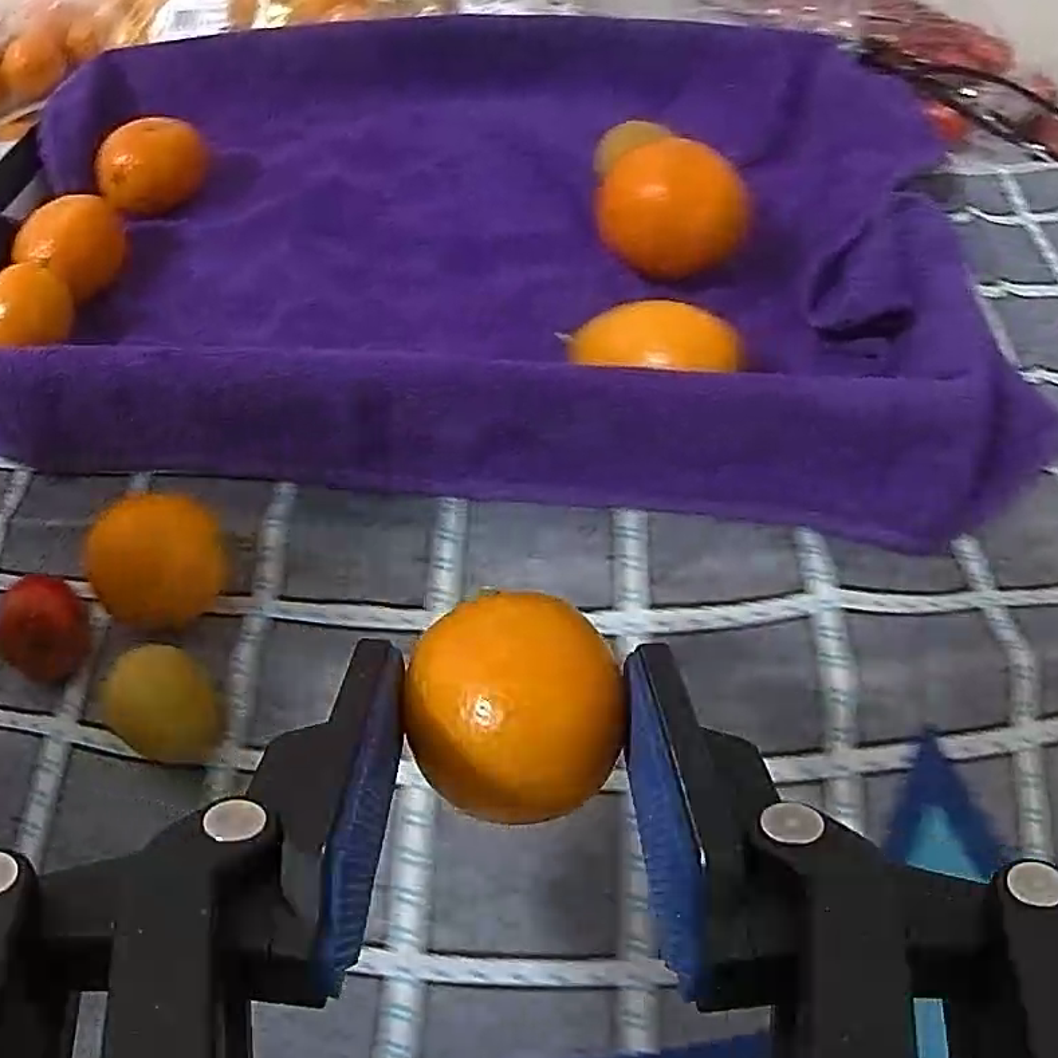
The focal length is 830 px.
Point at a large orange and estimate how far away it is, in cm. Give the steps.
Location: (515, 696)
Edge pixels: (514, 593), (514, 824)
Span in pixels = 824 − 593 = 231 px
True span ≈ 3.2 cm
Distance = focal length × true span / span in pixels = 830 × 3.2 / 231 = 11.5 cm
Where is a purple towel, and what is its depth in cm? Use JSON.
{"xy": [366, 291], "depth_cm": 24.3}
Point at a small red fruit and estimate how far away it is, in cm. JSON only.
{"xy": [39, 630], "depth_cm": 16.0}
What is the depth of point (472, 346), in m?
0.226
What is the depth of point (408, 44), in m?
0.309
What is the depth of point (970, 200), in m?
0.266
